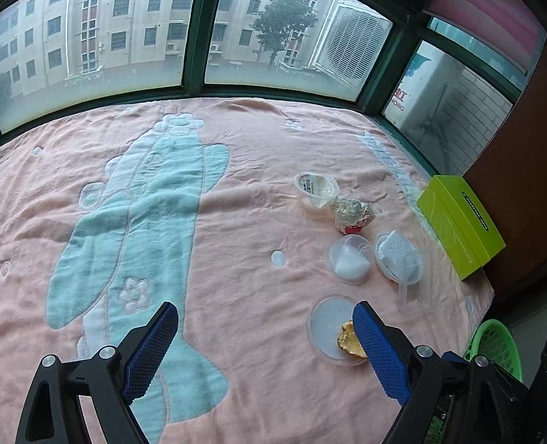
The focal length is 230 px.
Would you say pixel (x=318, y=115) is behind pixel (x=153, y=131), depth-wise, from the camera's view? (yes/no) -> yes
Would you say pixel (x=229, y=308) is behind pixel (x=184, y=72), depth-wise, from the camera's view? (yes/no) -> no
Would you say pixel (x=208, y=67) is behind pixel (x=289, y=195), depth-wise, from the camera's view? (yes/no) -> yes
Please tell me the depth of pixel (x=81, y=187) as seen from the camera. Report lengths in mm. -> roughly 262 mm
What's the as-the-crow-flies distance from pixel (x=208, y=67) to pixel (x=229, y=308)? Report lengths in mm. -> roughly 571 mm
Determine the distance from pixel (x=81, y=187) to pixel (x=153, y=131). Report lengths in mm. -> roughly 177 mm
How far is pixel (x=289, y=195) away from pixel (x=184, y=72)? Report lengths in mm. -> roughly 428 mm
